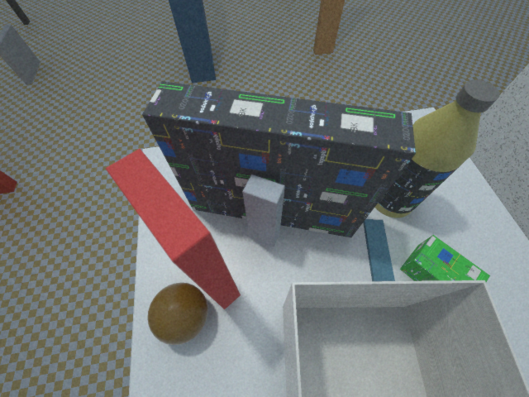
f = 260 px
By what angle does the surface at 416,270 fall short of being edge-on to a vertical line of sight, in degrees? approximately 0°
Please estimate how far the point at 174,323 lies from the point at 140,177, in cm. approximately 17.4 centimetres
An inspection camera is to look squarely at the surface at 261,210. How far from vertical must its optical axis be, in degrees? approximately 90°
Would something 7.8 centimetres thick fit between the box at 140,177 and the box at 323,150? nope
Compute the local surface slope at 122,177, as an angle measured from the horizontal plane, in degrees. approximately 0°
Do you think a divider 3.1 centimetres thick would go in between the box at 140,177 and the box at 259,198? yep
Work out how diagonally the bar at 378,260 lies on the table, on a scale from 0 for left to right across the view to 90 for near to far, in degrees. approximately 88°
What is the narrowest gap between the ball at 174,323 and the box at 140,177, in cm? approximately 0.7 centimetres
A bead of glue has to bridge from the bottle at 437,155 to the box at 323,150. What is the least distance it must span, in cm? approximately 3.4 centimetres
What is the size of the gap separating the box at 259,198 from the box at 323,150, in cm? approximately 0.5 centimetres
